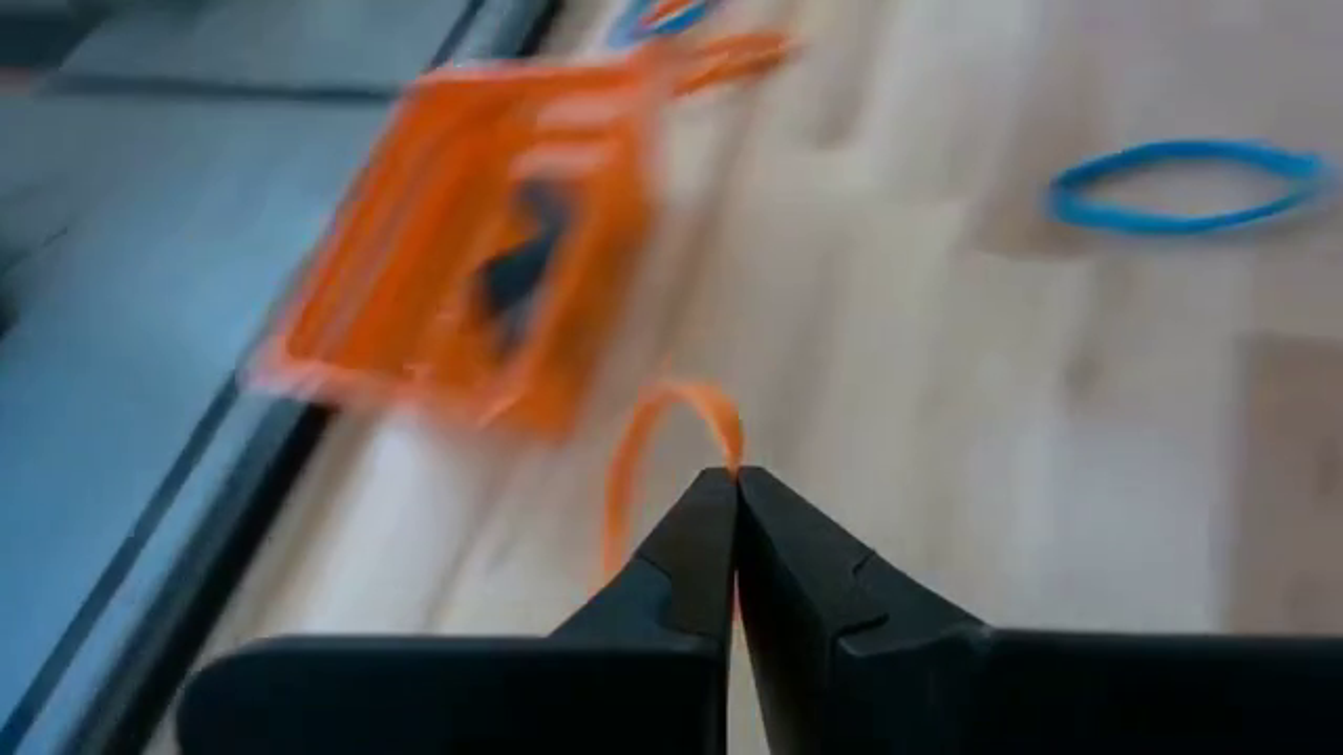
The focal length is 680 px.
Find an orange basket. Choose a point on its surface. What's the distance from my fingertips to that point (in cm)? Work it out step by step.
Where the fingertips would meet: pixel (738, 501), depth ≈ 11.0 cm
Orange basket: pixel (450, 317), depth ≈ 30.0 cm
Forward = object depth − fingertip depth = 30.0 − 11.0 = 19.0 cm
Right of the fingertips ≈ -11.0 cm
Down from the fingertips ≈ -4.8 cm
Total distance = √(forward² + right² + down²) = √(19.0² + (-11.0)² + (-4.8)²) = 22.5 cm
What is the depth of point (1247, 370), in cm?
19.8
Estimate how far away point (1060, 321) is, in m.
0.221
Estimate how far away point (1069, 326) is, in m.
0.220
